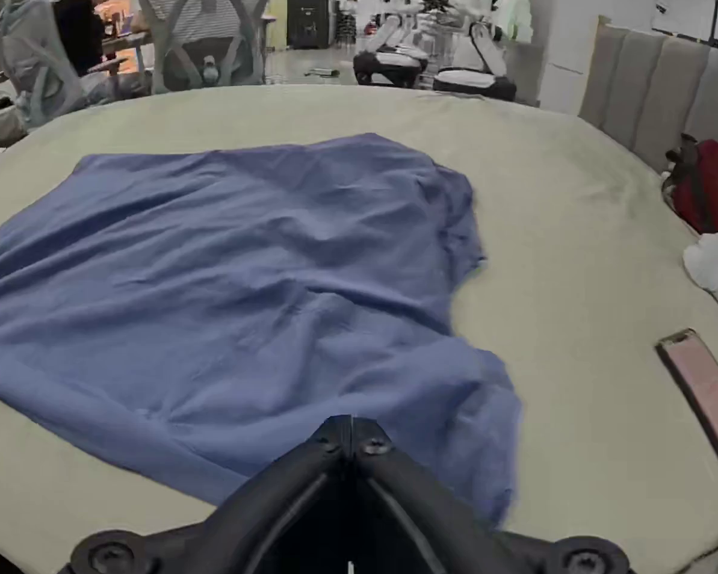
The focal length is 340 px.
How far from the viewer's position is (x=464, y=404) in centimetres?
18.5

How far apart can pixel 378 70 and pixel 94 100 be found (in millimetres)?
2804

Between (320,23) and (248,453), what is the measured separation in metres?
7.576

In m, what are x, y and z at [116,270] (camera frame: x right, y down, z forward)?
(-0.224, -0.013, 0.265)

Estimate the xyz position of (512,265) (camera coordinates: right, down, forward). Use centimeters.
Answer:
(14.8, -1.9, 30.9)

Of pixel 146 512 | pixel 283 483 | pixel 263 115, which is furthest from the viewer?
pixel 263 115

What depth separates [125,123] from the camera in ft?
2.204

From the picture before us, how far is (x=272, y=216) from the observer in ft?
1.055

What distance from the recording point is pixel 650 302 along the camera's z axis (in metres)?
0.277

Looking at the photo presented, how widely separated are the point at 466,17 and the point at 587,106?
198.8cm

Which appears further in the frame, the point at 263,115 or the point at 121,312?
the point at 263,115

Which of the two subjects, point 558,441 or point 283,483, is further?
point 558,441

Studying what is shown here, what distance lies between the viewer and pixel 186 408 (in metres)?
0.178

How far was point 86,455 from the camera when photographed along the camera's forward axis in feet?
0.496

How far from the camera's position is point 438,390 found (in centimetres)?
18.4

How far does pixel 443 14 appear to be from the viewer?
245.2 cm

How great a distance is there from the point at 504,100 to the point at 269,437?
300.4 centimetres

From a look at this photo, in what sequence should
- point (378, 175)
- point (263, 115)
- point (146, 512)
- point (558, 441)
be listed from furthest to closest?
1. point (263, 115)
2. point (378, 175)
3. point (558, 441)
4. point (146, 512)

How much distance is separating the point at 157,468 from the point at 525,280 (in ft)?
1.054

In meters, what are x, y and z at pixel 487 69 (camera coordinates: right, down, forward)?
(1.117, -1.857, 2.422)

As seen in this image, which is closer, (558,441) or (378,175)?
(558,441)

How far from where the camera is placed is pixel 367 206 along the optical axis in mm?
310

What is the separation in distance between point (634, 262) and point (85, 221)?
0.652 m
